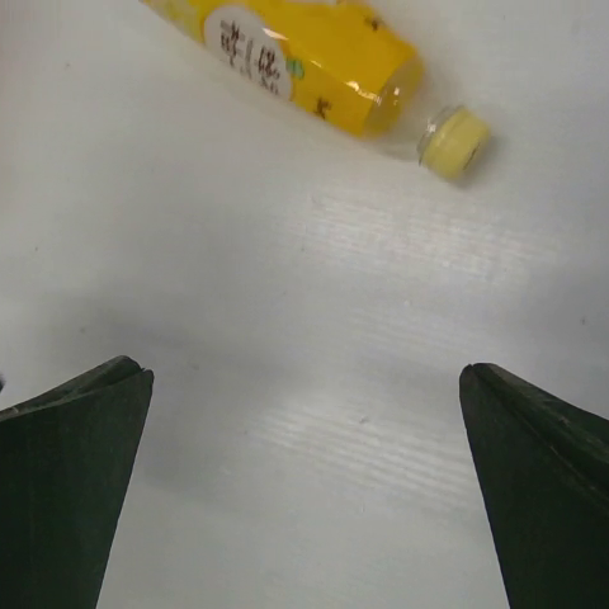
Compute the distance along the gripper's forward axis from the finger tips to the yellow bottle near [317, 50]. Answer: 15.5 cm
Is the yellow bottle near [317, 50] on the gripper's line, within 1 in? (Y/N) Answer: Y
